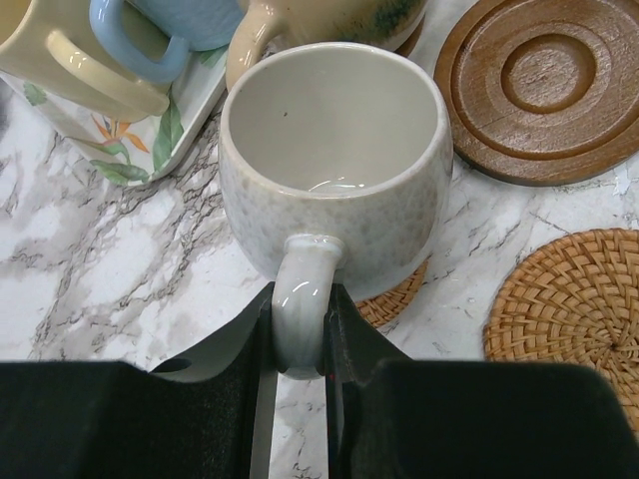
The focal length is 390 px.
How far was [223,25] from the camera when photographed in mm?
258

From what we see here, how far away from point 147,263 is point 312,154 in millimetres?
171

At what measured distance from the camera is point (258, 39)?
16.6 cm

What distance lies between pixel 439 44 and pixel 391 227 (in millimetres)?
150

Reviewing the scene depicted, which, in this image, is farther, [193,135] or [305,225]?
[193,135]

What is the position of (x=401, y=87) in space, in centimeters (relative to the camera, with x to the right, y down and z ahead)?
(3.0, -6.1, 15.0)

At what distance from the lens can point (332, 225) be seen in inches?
4.84

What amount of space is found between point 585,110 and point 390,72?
102 mm

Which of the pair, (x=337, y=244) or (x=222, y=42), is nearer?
(x=337, y=244)

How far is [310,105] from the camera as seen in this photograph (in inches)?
6.46

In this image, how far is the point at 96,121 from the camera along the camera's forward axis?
0.316 metres

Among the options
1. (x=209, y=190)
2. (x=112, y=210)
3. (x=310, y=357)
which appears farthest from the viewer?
(x=112, y=210)

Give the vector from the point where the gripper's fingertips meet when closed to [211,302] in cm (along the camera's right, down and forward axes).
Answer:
(-6.7, 2.0, 10.9)

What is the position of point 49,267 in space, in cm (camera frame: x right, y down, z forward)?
(-22.8, 1.9, 32.2)

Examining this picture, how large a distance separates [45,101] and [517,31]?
36.7 cm

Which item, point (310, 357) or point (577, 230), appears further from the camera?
point (577, 230)

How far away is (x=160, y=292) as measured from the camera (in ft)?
0.903

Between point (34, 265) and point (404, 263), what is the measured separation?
333mm

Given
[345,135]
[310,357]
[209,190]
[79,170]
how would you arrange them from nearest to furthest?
[310,357] < [345,135] < [209,190] < [79,170]

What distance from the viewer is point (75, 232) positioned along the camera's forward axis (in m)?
0.315

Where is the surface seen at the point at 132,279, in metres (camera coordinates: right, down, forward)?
(-0.140, 0.026, 0.286)

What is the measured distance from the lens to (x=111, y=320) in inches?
11.38

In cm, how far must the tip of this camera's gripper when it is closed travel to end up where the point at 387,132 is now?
7.6

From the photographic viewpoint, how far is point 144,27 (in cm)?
24.8

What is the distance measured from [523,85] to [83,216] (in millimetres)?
323

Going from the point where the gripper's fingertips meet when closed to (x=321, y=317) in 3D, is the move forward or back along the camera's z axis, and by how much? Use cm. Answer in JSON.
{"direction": "back", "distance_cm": 3.3}

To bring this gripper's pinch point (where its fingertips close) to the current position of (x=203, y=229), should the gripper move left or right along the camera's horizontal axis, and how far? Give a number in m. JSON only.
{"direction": "left", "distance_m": 0.075}
